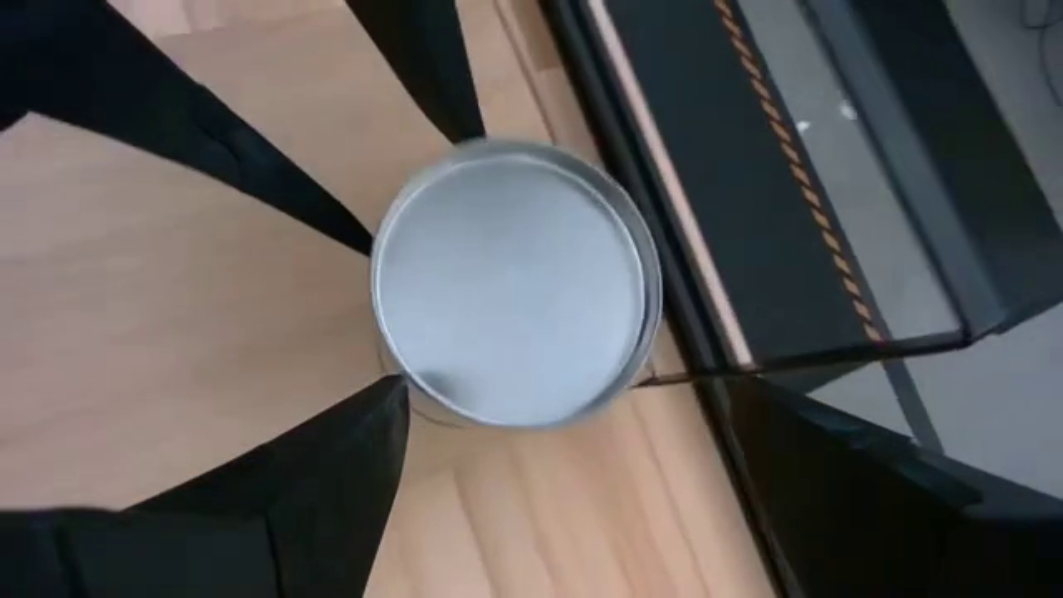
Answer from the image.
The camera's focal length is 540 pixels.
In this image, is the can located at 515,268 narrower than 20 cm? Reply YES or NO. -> YES
